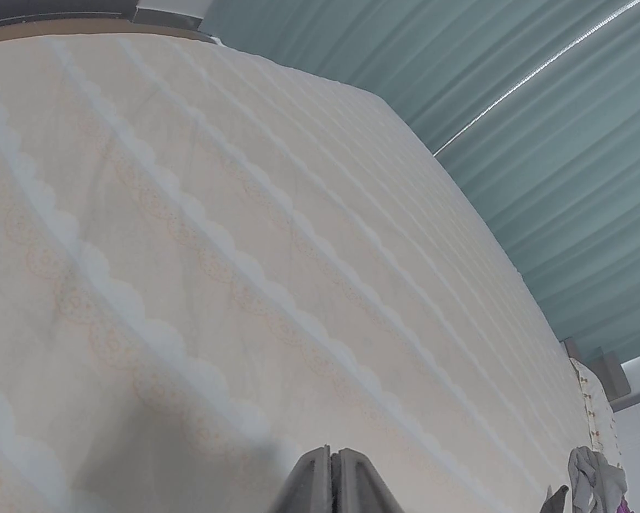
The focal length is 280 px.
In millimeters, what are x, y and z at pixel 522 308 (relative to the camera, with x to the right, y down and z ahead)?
(598, 133, 715)

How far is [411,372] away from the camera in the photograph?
0.744 ft

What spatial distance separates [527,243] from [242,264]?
1.524 metres

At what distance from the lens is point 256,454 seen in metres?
0.118

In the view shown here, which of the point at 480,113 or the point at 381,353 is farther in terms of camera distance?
the point at 480,113

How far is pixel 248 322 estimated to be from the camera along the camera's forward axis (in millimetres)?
163

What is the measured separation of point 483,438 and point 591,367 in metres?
1.813

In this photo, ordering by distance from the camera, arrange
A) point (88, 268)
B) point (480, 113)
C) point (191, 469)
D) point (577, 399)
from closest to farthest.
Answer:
point (191, 469) → point (88, 268) → point (577, 399) → point (480, 113)

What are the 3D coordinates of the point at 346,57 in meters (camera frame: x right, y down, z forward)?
(0.122, -1.042, 1.361)

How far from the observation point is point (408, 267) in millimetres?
333

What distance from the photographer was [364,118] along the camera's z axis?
656 mm

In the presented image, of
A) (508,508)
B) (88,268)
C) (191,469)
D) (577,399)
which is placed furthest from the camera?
(577,399)

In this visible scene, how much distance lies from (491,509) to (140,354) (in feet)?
1.102

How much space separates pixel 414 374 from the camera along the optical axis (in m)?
0.228

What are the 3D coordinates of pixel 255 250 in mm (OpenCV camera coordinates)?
(-45, -5, 201)

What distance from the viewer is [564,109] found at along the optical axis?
954 millimetres

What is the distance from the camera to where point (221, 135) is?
0.257 meters

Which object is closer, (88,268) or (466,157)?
(88,268)

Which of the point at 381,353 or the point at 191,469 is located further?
the point at 381,353

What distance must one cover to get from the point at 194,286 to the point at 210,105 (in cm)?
21.7

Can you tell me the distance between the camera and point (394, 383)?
20.6 cm

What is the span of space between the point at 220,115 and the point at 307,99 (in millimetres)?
253

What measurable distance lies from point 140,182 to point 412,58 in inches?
58.53
